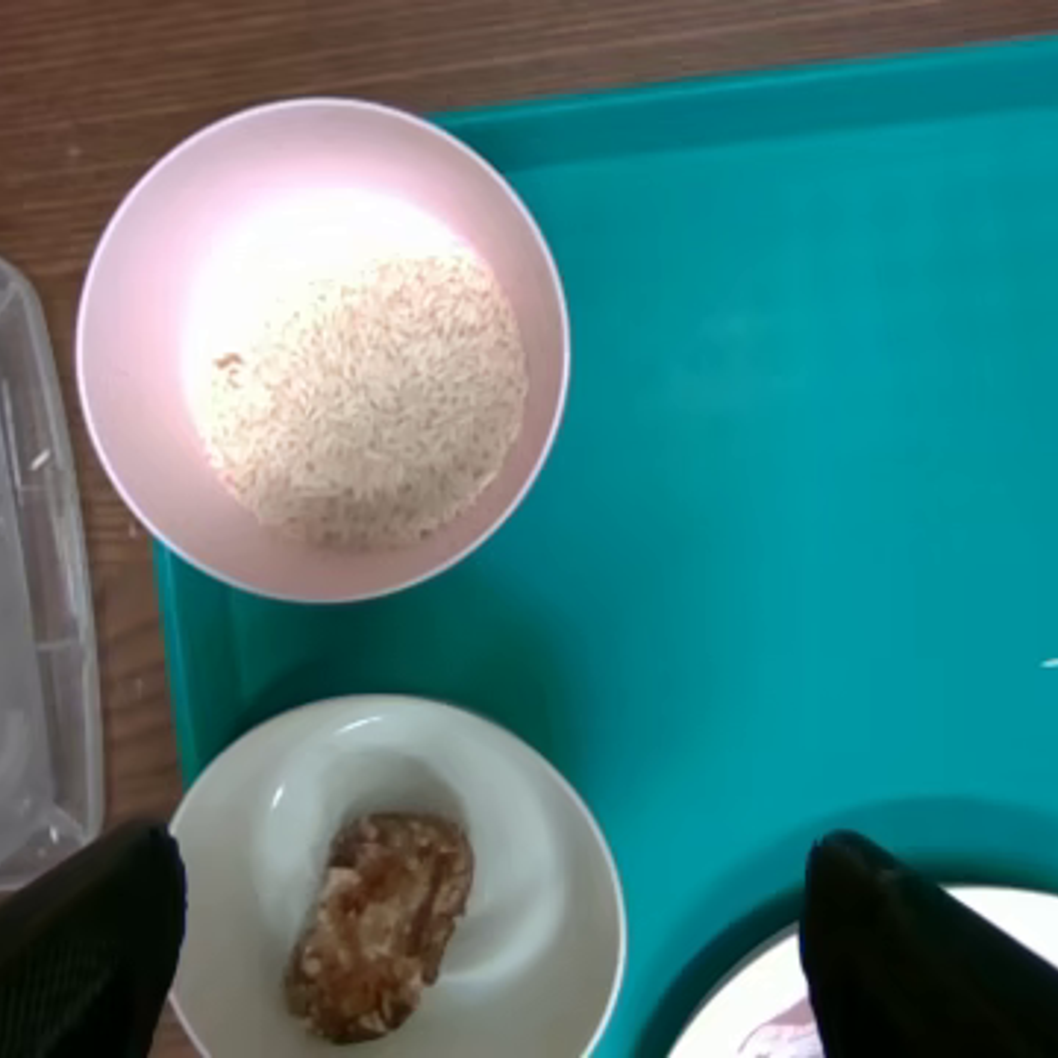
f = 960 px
Query: Would the glossy teal tray at (868, 589) be cut away before the middle if you cropped the photo bit by bit from its left side?
Result: no
Query: After spinning the image a half circle, would the glossy teal tray at (868, 589) lie left or right of centre?
Result: left
Query: If something struck the pale pink bowl at (295, 148) on its right as seen in the photo, would the pale pink bowl at (295, 148) move toward the middle or the edge of the frame?
Result: the edge
